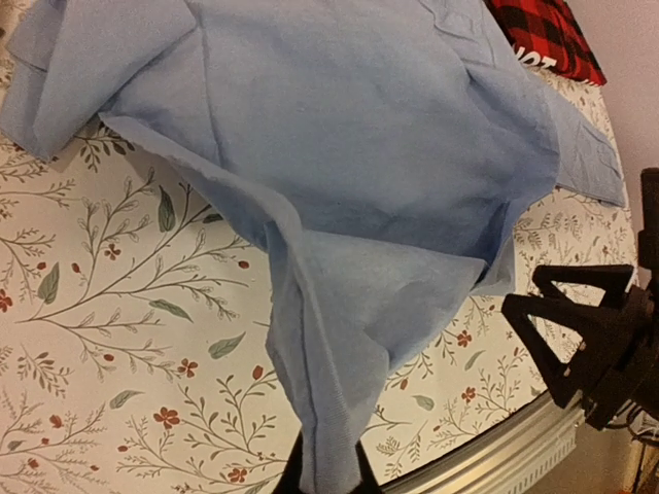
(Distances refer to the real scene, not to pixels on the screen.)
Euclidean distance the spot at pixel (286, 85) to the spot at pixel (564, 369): 11.4 inches
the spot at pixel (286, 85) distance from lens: 10.6 inches
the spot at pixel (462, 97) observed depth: 12.4 inches
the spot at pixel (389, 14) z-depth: 11.6 inches
